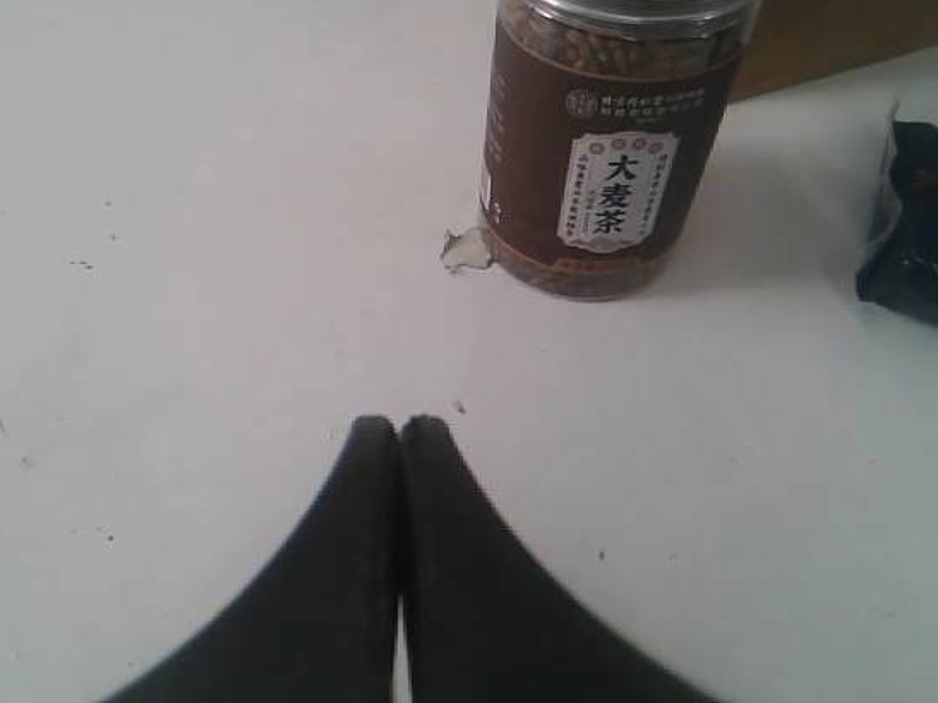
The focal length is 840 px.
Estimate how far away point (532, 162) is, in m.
0.26
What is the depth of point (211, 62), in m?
0.41
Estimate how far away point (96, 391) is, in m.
0.27
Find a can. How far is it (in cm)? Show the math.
Position in the image: (623, 84)
Edges: (491, 59), (726, 104)
Span in pixels = √((726 − 491)² + (104 − 59)²) = 239 px
True span ≈ 6.9 cm
Distance from the camera = focal length × true span ÷ span in pixels = 840 × 6.9 ÷ 239 = 24.3 cm
